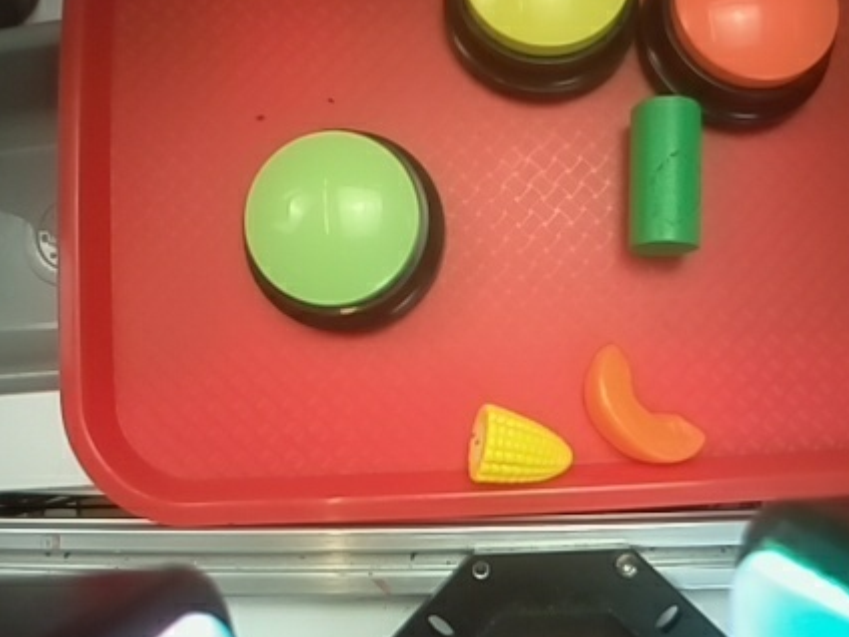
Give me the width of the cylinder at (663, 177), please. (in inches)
1.2
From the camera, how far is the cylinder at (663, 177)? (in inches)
10.8
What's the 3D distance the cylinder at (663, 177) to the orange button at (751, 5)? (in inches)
3.2
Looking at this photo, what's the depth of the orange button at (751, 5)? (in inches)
10.6
